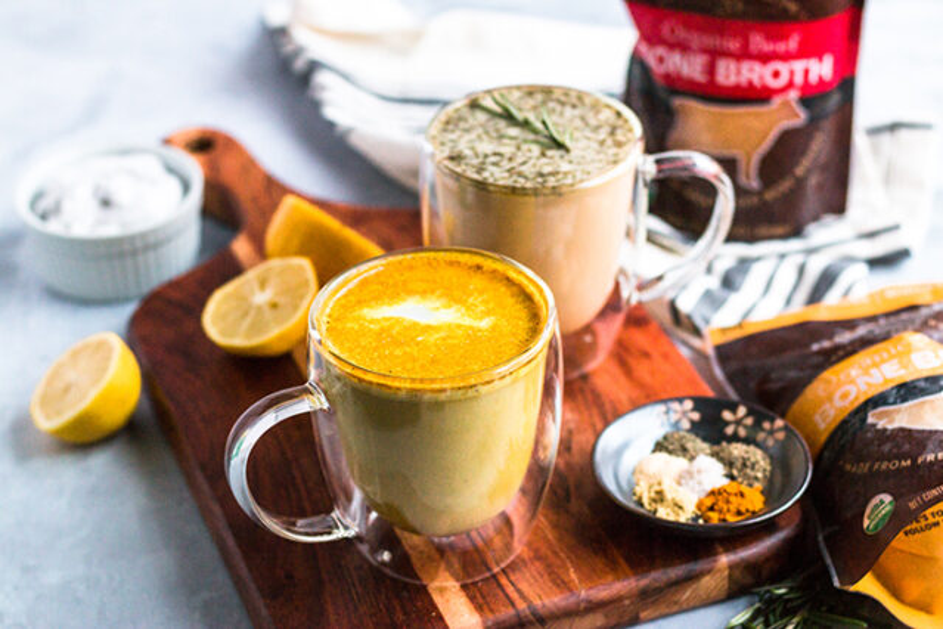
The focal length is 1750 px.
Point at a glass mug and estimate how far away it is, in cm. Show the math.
Pixel: (418, 446)
Edges: (226, 476), (560, 425)
Size in pixels = √((560 - 226)² + (476 - 425)²) = 338 px
Actual size ≈ 12.2 cm
Depth = focal length × actual size / size in pixels = 1750 × 12.2 / 338 = 63.2 cm
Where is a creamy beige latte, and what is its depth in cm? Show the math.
Pixel: (436, 383)
Edges: (430, 253), (441, 533)
Size in pixels = √((441 - 430)² + (533 - 253)²) = 280 px
Actual size ≈ 10.1 cm
Depth = focal length × actual size / size in pixels = 1750 × 10.1 / 280 = 63.1 cm
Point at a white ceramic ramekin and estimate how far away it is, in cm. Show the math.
Pixel: (114, 251)
Edges: (28, 248), (198, 220)
Size in pixels = √((198 - 28)² + (248 - 220)²) = 172 px
Actual size ≈ 8.4 cm
Depth = focal length × actual size / size in pixels = 1750 × 8.4 / 172 = 85.5 cm
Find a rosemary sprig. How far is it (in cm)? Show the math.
Pixel: (527, 120)
Edges: (475, 99), (571, 142)
Size in pixels = √((571 - 475)² + (142 - 99)²) = 105 px
Actual size ≈ 4.4 cm
Depth = focal length × actual size / size in pixels = 1750 × 4.4 / 105 = 73.3 cm
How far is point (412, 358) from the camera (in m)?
0.615
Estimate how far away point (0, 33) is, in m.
1.119
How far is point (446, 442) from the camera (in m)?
0.617
